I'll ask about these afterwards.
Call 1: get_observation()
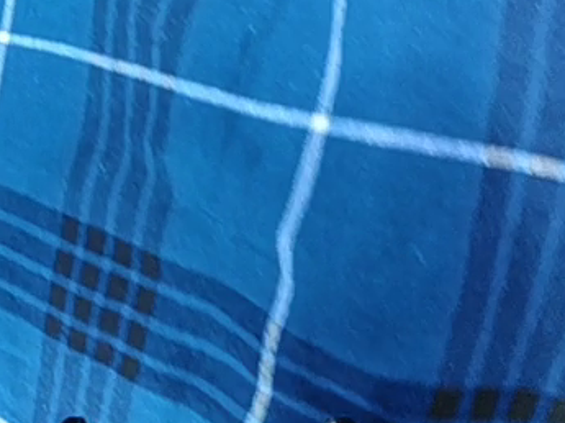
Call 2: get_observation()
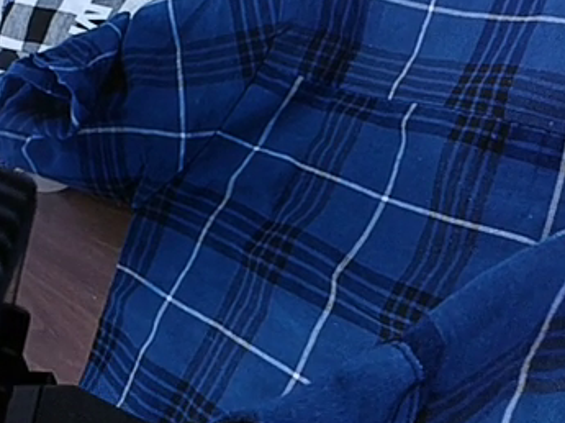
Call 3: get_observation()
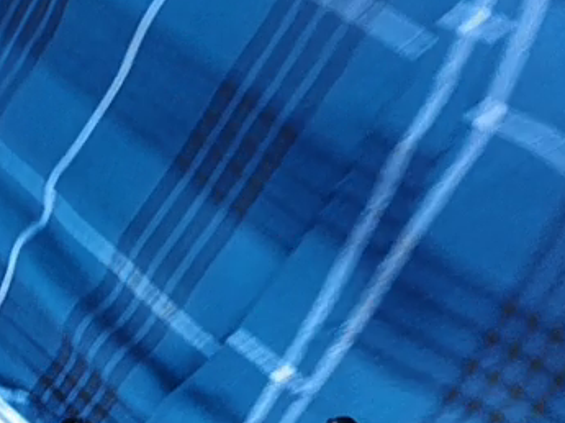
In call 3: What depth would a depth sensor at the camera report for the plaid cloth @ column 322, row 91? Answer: 17.8cm
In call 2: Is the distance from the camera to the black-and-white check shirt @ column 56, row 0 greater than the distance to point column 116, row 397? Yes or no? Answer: yes
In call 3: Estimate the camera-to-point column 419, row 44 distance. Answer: 16.7cm
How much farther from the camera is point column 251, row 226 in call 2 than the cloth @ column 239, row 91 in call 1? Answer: 25.2cm
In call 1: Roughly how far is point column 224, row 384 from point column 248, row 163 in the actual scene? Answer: 5.3cm
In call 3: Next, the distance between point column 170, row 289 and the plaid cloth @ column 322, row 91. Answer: 8.7cm
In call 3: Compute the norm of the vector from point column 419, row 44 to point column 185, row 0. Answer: 8.4cm
